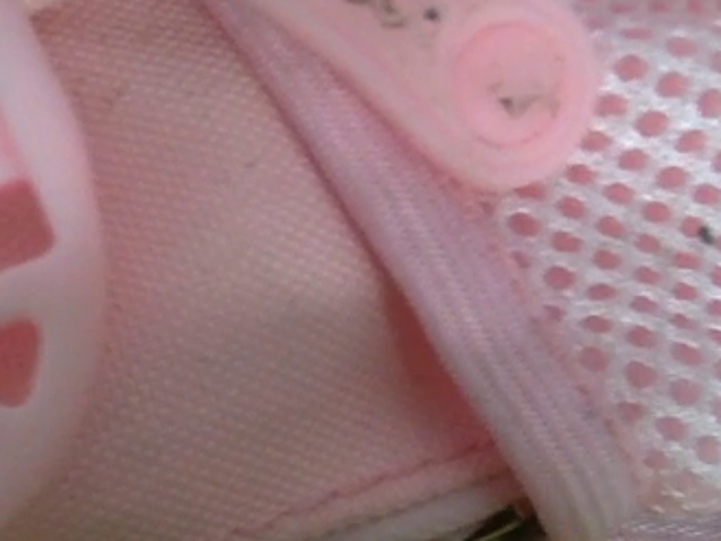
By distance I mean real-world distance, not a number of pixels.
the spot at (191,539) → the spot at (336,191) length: 0.029 m.
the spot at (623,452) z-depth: 0.070 m.
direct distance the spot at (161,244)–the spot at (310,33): 0.019 m.
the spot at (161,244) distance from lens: 0.063 m.
